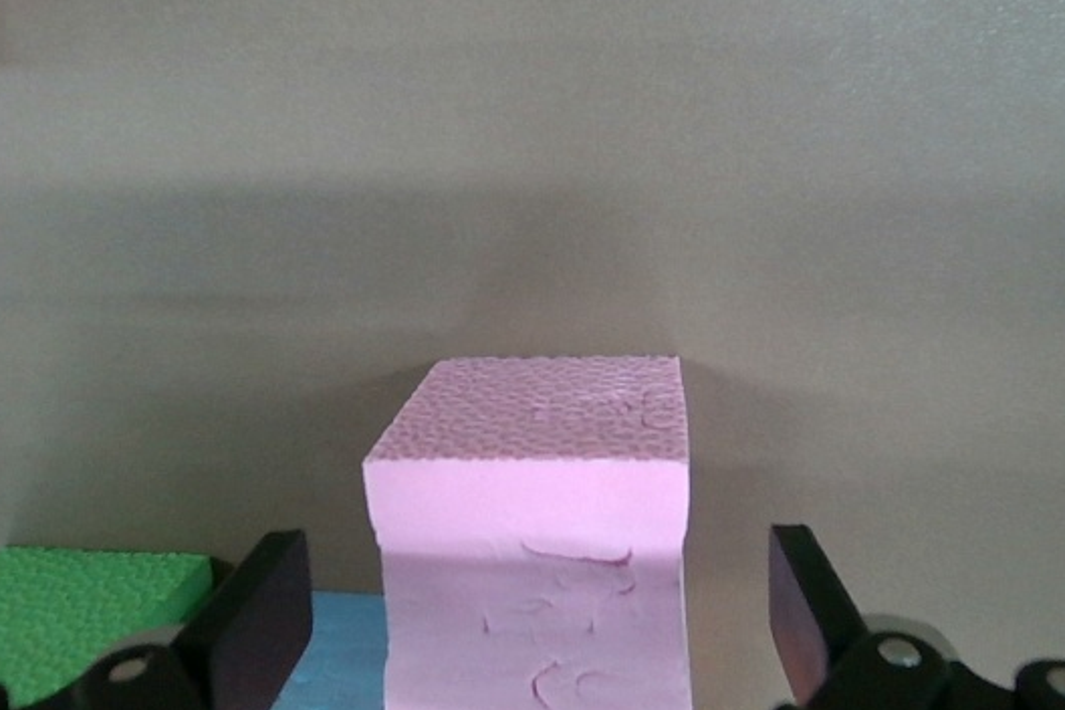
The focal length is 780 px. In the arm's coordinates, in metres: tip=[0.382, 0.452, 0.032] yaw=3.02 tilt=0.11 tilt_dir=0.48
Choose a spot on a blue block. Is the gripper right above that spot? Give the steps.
Blue block: at (327, 668)
Where the gripper would land: (540, 541)
Error right in the picture ≈ -0.053 m
Error up in the picture ≈ -0.039 m
Picture right, in the arm's axes = (cos(yaw), sin(yaw)) = (cos(3.02), sin(3.02)) = (-0.993, 0.121)
Picture up, in the arm's axes = (-sin(yaw), cos(yaw)) = (-0.121, -0.993)
Move = error right × picture right + error up × picture up = -0.053 × (-0.993, 0.121) + (-0.039) × (-0.121, -0.993) = (0.057, 0.032) m
Target = tip + move = (0.382, 0.452) + (0.057, 0.032) = (0.439, 0.484) m
Length of the move = √(0.057² + 0.032²) = 0.065 m
Lined up (within 0.02 m)? 0.065 ≥ 0.02, so no
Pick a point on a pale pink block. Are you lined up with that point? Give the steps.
Pale pink block: at (537, 559)
Where the gripper would land: (540, 541)
Error right in the picture ≈ 0.005 m
Error up in the picture ≈ 0.016 m, after correcting for the viewing angle (in raw pixels, the point is below the landing spot)
Picture right, in the arm's axes = (cos(yaw), sin(yaw)) = (cos(3.02), sin(3.02)) = (-0.993, 0.121)
Picture up, in the arm's axes = (-sin(yaw), cos(yaw)) = (-0.121, -0.993)
Move = error right × picture right + error up × picture up = 0.005 × (-0.993, 0.121) + 0.016 × (-0.121, -0.993) = (-0.007, -0.015) m
Target = tip + move = (0.382, 0.452) + (-0.007, -0.015) = (0.375, 0.437) m
Length of the move = √((-0.007)² + (-0.015)²) = 0.017 m
Lined up (within 0.02 m)? 0.017 < 0.02, so yes
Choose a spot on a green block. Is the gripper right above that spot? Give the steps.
Green block: at (63, 608)
Where the gripper would land: (540, 541)
Error right in the picture ≈ -0.120 m
Error up in the picture ≈ -0.028 m
Picture right, in the arm's axes = (cos(yaw), sin(yaw)) = (cos(3.02), sin(3.02)) = (-0.993, 0.121)
Picture up, in the arm's axes = (-sin(yaw), cos(yaw)) = (-0.121, -0.993)
Move = error right × picture right + error up × picture up = -0.120 × (-0.993, 0.121) + (-0.028) × (-0.121, -0.993) = (0.123, 0.013) m
Target = tip + move = (0.382, 0.452) + (0.123, 0.013) = (0.505, 0.465) m
Length of the move = √(0.123² + 0.013²) = 0.124 m
Lined up (within 0.02 m)? 0.124 ≥ 0.02, so no
